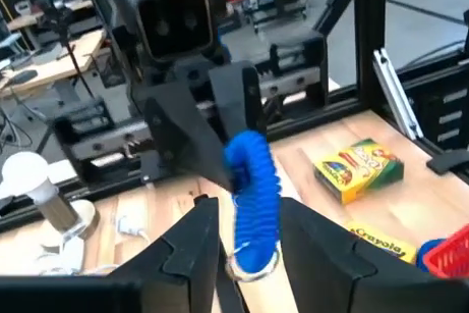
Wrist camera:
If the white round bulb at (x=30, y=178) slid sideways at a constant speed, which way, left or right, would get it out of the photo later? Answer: right
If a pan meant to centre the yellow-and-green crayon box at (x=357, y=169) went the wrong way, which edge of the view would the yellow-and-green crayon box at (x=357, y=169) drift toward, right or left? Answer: right
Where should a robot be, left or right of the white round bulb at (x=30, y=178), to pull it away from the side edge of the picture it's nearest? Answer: right
